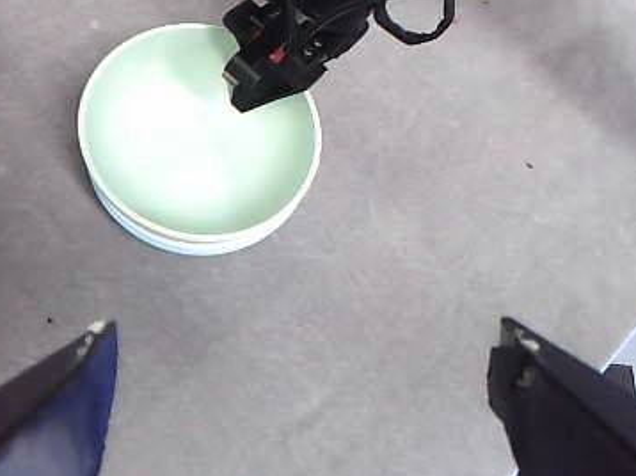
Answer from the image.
The Euclidean distance from the gripper fingertips to the pale green top bowl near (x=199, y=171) is 16.3 inches.
